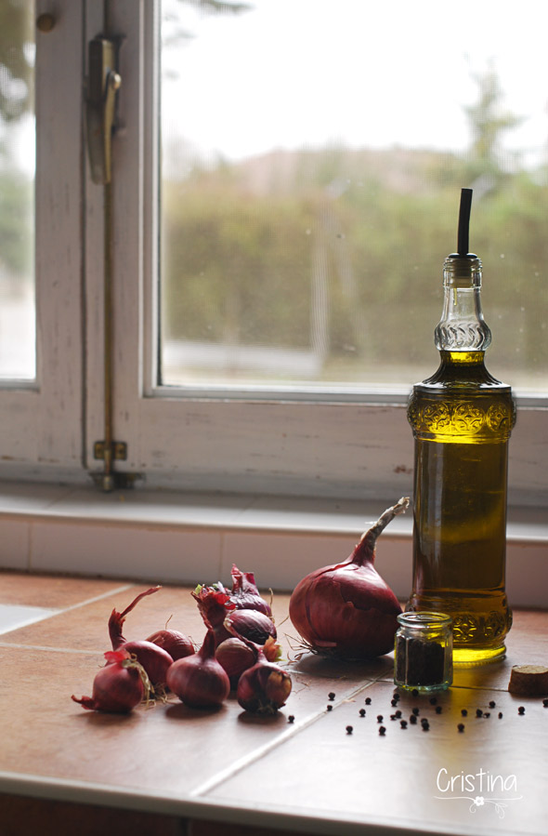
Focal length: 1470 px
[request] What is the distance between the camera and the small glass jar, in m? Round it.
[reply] 0.9 m.
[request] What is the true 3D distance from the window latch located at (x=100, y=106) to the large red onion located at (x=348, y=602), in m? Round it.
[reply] 0.6 m.
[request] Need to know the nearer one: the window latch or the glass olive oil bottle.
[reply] The glass olive oil bottle.
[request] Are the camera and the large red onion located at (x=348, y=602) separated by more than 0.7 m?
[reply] Yes.
